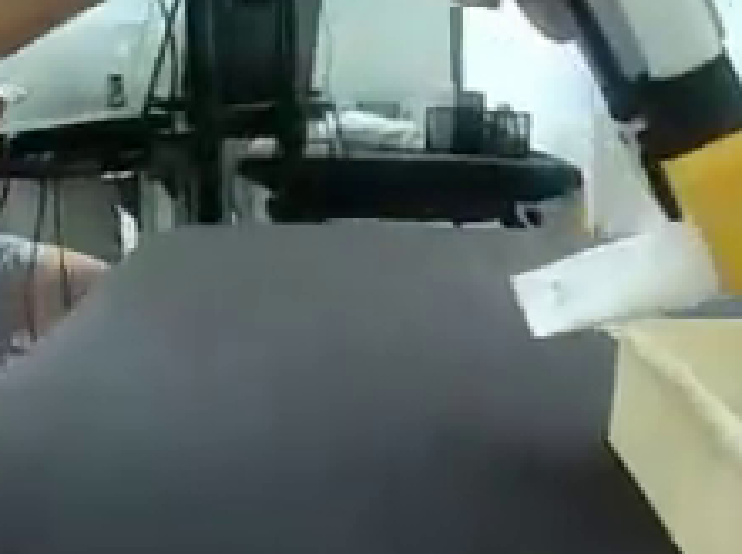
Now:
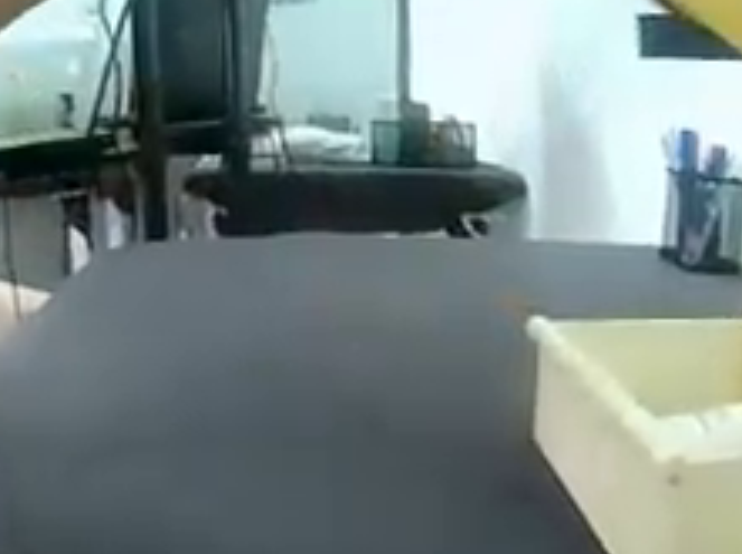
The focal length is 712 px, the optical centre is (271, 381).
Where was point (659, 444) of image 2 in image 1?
out of view
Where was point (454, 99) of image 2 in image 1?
[509, 87]
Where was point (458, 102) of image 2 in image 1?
[512, 90]
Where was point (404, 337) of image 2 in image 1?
[471, 329]
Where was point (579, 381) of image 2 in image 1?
[663, 383]
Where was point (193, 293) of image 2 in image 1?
[251, 279]
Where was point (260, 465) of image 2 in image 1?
[328, 461]
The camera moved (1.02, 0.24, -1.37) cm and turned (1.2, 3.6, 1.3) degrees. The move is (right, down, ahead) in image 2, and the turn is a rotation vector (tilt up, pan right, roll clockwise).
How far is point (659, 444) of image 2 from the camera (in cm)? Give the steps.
Match in image 1: out of view, so can't triangulate
Estimated depth ≈ 18.4 cm
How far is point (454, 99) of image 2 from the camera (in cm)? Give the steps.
Match in image 1: (509, 87)
Lens distortion: too large to triangulate
Estimated depth ≈ 180.7 cm
